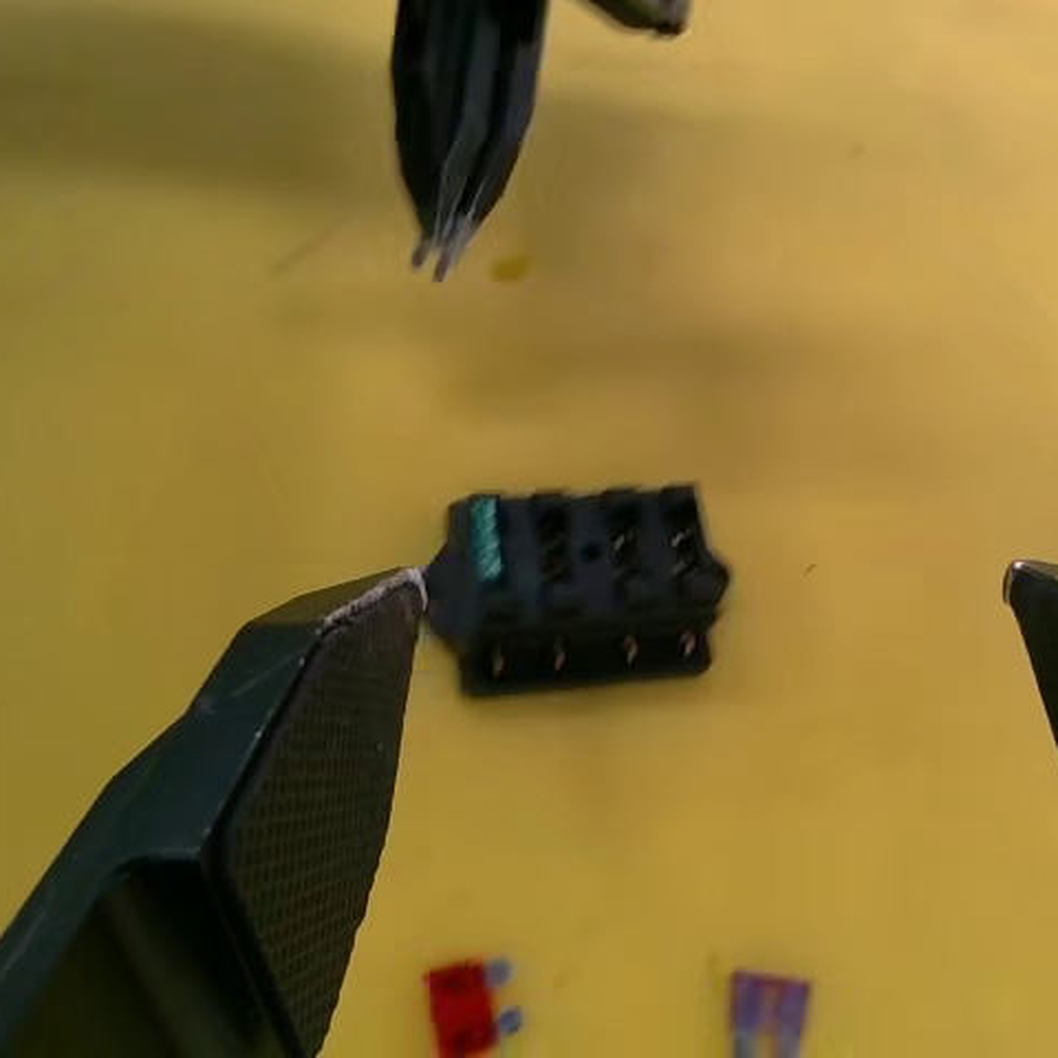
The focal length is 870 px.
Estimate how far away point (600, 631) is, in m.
0.211
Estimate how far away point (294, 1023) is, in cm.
6.6
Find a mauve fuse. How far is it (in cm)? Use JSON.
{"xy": [768, 1010], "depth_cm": 19.3}
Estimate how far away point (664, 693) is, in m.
0.228
